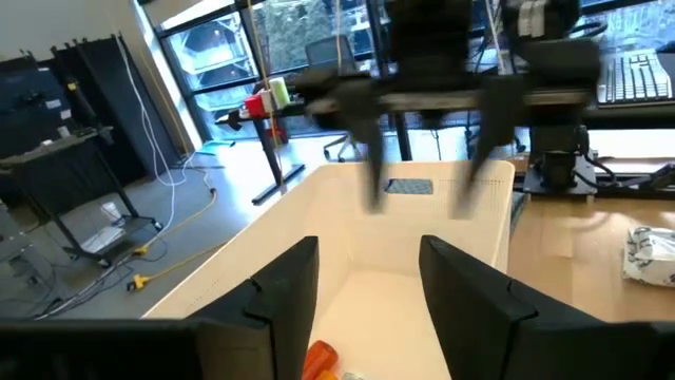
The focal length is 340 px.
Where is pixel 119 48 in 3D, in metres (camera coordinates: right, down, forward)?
(-2.580, -1.693, 3.941)

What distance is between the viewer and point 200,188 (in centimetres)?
385.8

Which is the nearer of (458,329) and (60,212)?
(458,329)

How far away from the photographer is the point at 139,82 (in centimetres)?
415.9

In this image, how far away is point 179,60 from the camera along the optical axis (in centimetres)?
457.2

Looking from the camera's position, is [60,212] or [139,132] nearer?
[60,212]

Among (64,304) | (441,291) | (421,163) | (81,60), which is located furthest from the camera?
(81,60)

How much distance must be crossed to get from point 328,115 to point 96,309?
276.4cm

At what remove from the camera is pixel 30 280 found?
8.408ft

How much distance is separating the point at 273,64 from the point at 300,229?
12.349 feet

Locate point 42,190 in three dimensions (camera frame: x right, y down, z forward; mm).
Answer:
(-2495, -21, 2825)

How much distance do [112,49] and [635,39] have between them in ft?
17.186

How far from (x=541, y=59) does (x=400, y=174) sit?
1.060 feet

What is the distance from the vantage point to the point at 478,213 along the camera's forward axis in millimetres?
469

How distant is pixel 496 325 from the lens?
64mm

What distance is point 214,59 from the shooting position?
4400 millimetres

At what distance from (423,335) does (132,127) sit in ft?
15.080

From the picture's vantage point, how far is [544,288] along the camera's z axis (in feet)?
1.677

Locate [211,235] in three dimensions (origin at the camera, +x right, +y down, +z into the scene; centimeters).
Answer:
(-107.6, 35.7, 283.8)

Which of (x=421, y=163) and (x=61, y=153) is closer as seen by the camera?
(x=421, y=163)

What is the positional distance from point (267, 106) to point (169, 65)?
2742mm

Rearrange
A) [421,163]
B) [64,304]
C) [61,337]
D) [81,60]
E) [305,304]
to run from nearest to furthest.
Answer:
[61,337], [305,304], [421,163], [64,304], [81,60]

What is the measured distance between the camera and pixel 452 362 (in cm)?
8.5
